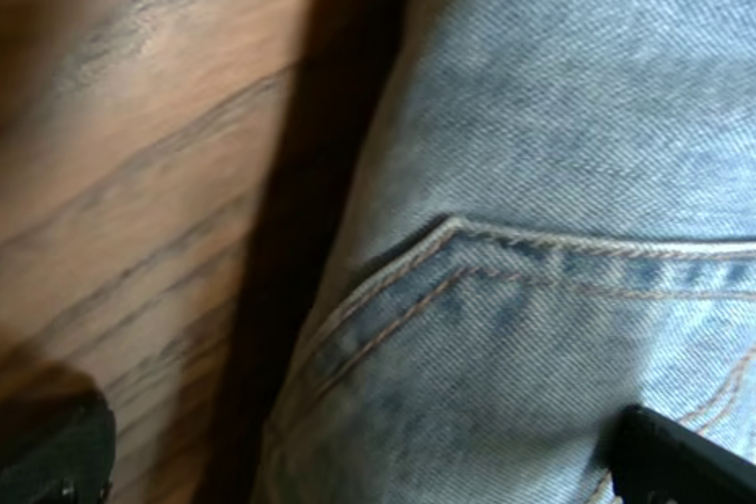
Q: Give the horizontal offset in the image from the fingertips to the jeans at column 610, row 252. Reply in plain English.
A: Measured sideways from the fingers, the position of the jeans at column 610, row 252 is 1.4 inches to the right.
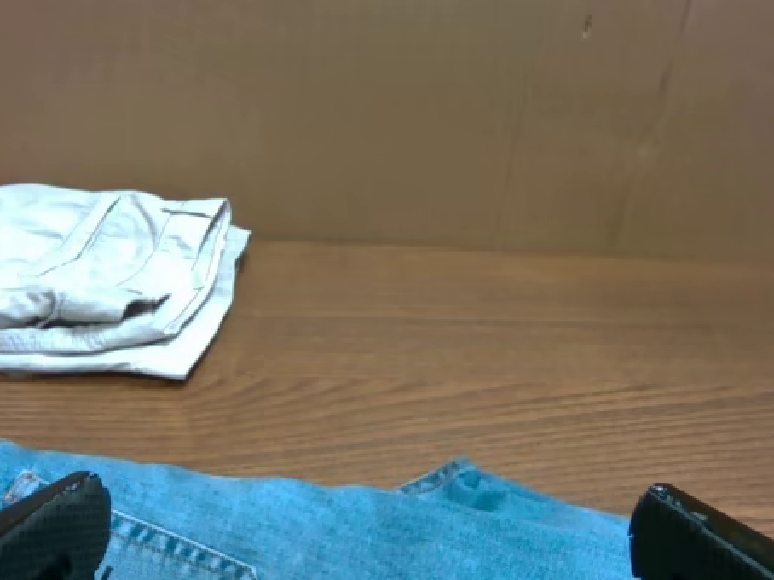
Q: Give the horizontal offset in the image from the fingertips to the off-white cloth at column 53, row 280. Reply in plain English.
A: Measured sideways from the fingers, the position of the off-white cloth at column 53, row 280 is 9.5 inches to the left.
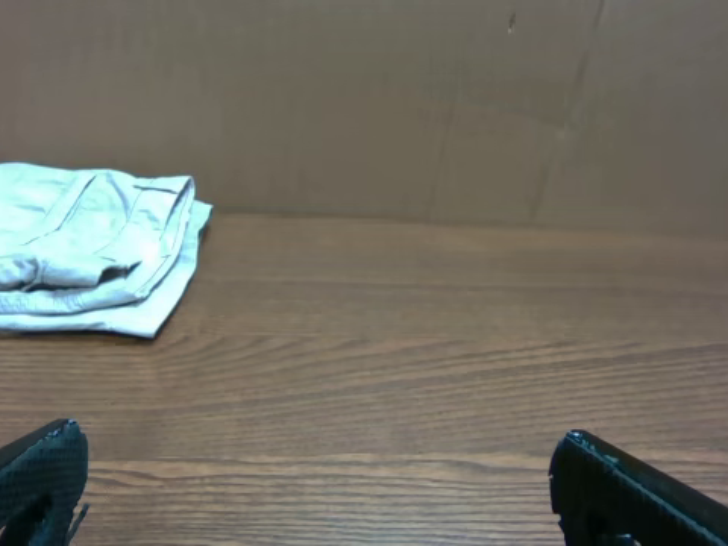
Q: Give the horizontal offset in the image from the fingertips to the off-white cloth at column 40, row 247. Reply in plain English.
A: Measured sideways from the fingers, the position of the off-white cloth at column 40, row 247 is 9.4 inches to the left.
